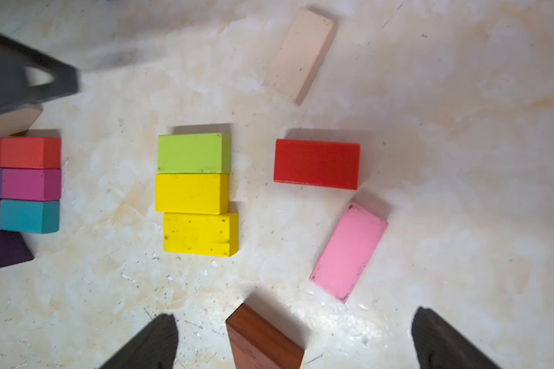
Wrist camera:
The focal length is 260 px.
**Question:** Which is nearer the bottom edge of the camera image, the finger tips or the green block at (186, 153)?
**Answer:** The finger tips

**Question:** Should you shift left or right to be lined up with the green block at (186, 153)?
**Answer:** Left

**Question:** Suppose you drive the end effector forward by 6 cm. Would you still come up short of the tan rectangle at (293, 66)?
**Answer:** Yes

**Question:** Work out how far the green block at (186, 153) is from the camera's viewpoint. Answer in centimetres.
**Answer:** 21.1 cm

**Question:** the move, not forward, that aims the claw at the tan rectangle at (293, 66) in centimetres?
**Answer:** 0.2 cm to the left / 7.2 cm up

